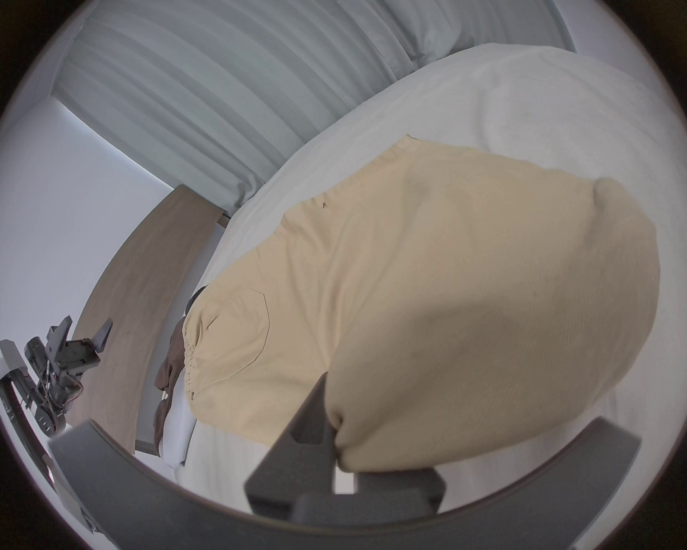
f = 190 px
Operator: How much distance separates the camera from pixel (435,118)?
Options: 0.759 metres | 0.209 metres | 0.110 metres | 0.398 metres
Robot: 0.209 metres
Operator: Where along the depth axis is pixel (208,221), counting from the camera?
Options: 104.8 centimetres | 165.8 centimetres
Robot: 104.8 centimetres
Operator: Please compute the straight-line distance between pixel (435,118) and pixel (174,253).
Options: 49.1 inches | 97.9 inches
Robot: 49.1 inches
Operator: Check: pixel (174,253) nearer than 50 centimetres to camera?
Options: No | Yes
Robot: No
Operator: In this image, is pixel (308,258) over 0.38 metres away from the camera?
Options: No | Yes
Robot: No
